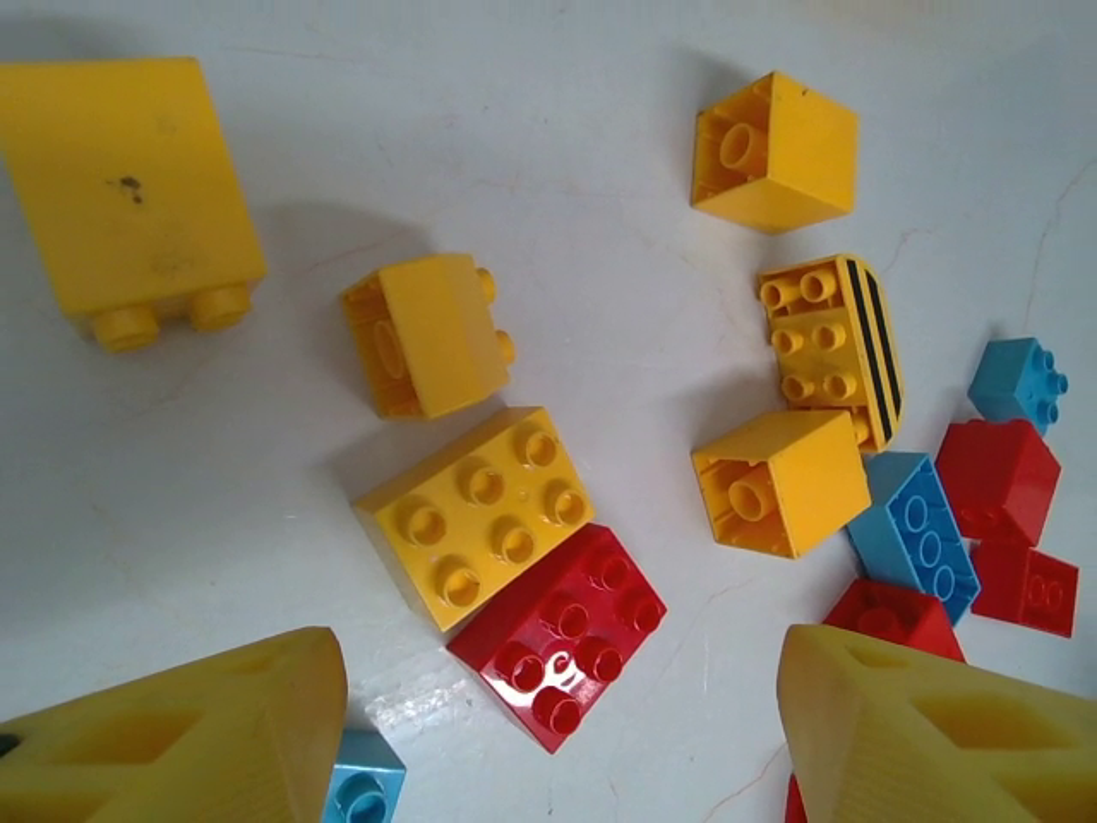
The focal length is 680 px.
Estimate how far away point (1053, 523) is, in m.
0.336
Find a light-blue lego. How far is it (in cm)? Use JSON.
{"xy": [909, 544], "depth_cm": 24.0}
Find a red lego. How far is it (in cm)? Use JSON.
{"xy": [554, 638], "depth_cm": 16.4}
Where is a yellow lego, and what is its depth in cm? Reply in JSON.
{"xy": [115, 153], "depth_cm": 10.8}
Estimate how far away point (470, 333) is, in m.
0.142
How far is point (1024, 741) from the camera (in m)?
0.066
